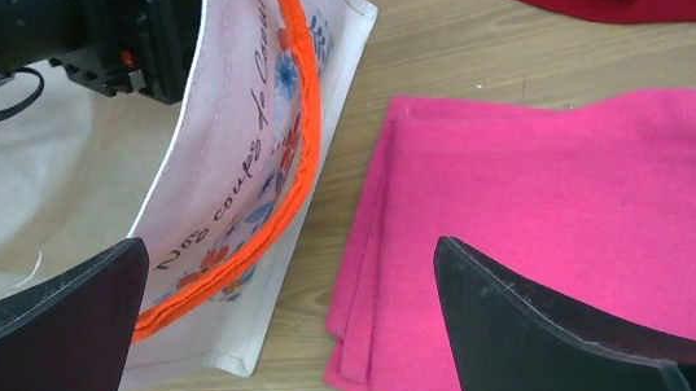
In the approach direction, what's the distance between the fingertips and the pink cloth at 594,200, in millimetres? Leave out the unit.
126
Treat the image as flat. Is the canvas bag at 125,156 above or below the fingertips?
Above
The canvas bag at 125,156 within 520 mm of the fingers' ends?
Yes
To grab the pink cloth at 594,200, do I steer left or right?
right
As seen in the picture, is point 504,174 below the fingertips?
No
